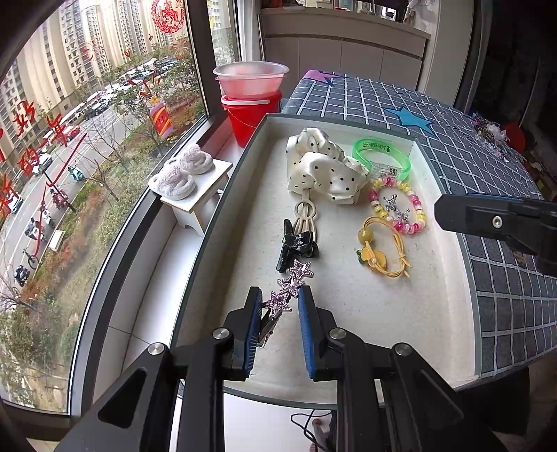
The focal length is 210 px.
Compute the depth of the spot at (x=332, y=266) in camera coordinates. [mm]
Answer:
Depth: 166 millimeters.
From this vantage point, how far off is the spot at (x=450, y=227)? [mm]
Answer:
Roughly 85 millimeters from the viewpoint.
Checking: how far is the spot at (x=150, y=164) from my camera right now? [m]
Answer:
It's roughly 0.775 meters from the lens.
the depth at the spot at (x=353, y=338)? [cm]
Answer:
Roughly 7.6 centimeters.
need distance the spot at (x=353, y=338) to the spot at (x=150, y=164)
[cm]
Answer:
Close to 98.8 centimeters.
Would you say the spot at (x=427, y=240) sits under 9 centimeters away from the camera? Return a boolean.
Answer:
false
